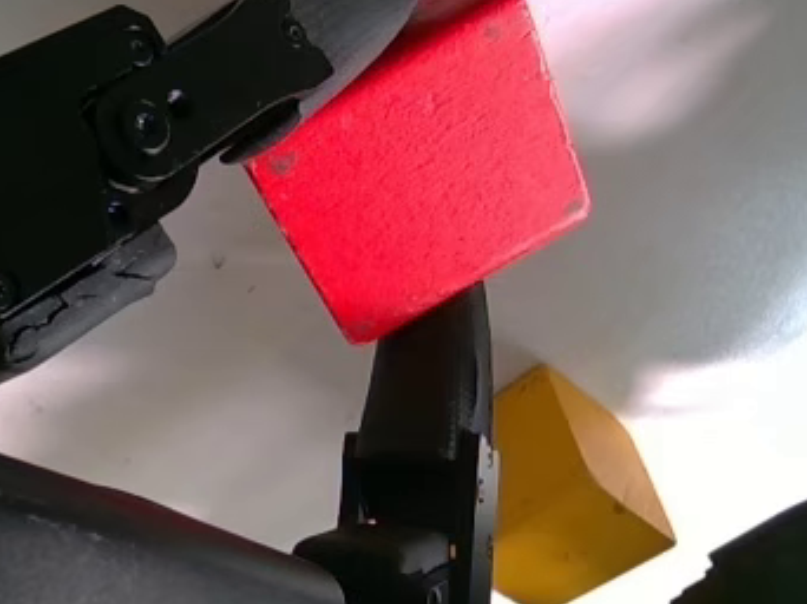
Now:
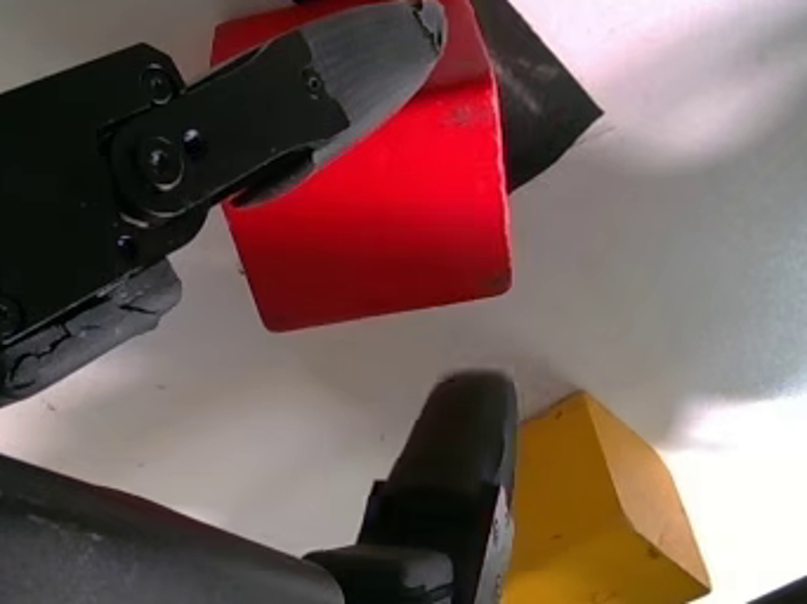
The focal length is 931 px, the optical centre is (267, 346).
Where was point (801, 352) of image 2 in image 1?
[744, 315]
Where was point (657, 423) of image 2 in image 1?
[616, 391]
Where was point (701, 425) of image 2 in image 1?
[658, 391]
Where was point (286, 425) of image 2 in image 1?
[266, 414]
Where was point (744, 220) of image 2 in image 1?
[682, 192]
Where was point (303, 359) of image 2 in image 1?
[279, 348]
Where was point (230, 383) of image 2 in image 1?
[210, 376]
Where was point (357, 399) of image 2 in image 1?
[332, 385]
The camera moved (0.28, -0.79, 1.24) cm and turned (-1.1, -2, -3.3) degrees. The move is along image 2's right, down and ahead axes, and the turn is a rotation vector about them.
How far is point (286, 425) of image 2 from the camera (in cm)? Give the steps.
In image 1: (266, 414)
Lens distortion: small
Corrected for the turn = (266, 414) rotated by (1.1, 2, 3.3) degrees = (295, 397)
Shift in y = 397 - 425 = -28 px
Pixels from centre = 397 - 346 = 51 px
Depth = (focal length * move down - pixels from centre * move ahead) / shift = (931 * (-0.79) - 51 * 1.24) / (-28) = (-735.49 - 63.24) / (-28) = -798.73 / (-28) = 28.5 cm
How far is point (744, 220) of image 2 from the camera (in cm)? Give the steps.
In image 1: (682, 192)
Lens distortion: small
Corrected for the turn = (682, 192) rotated by (1.1, 2, 3.3) degrees = (732, 196)
Shift in y = 196 - 220 = -24 px
Pixels from centre = 196 - 346 = -150 px
Depth = (focal length * move down - pixels from centre * move ahead) / shift = (931 * (-0.79) - (-150) * 1.24) / (-24) = (-735.49 - (-186)) / (-24) = -549.49 / (-24) = 22.9 cm
